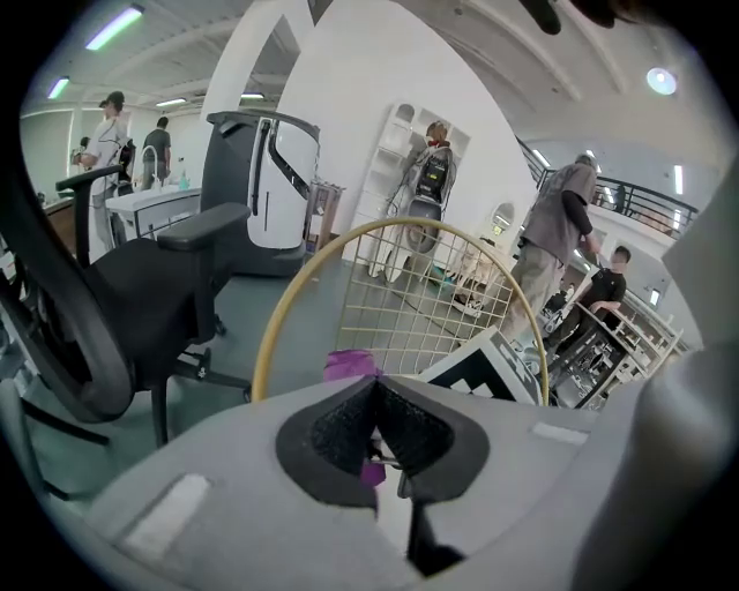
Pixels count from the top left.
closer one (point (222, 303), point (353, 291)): Point (222, 303)
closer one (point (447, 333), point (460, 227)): Point (447, 333)
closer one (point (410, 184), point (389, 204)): Point (410, 184)
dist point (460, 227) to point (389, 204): 1.4 m
